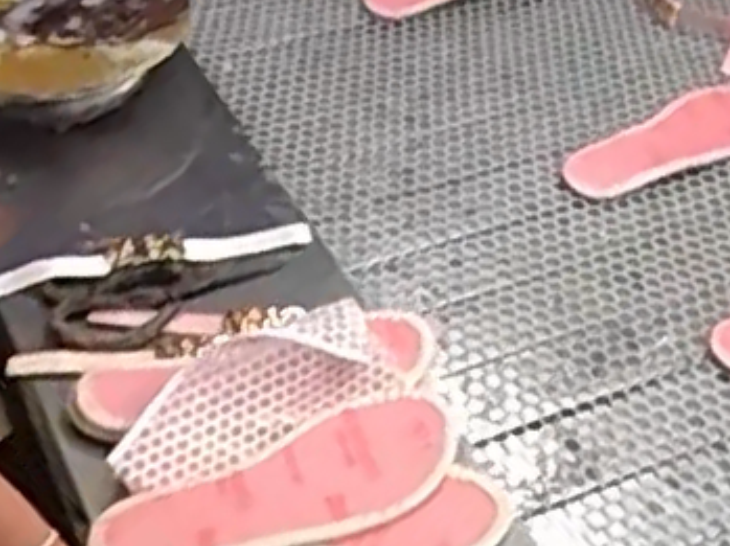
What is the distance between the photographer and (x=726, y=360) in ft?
3.16

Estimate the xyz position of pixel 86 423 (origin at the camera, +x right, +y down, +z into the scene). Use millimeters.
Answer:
(-185, 100, 850)

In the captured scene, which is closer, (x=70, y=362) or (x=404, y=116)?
(x=70, y=362)

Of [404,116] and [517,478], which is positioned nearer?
[517,478]

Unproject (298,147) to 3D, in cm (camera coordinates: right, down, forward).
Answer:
(-5.9, -10.9, 112.2)

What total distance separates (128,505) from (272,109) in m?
0.48

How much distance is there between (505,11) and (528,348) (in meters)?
0.45

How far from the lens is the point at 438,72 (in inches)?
47.18

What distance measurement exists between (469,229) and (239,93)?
28.2 centimetres

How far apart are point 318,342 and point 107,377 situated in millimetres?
147

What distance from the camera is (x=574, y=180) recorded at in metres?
1.09

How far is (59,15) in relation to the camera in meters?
1.09

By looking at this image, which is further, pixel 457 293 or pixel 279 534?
pixel 457 293

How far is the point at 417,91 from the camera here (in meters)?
1.17

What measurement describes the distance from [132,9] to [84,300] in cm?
29.0

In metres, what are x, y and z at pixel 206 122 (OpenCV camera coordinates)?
(-0.139, -0.131, 1.123)

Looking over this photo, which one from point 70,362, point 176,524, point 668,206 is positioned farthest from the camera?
point 668,206

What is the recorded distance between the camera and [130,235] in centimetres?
98.5

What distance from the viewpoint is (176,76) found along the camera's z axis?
116.2 cm

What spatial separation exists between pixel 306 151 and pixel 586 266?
0.857ft

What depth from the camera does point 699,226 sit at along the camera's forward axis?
107.4 centimetres

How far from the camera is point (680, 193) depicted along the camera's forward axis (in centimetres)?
109.5

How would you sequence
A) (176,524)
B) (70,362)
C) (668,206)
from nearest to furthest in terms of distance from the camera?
(176,524), (70,362), (668,206)
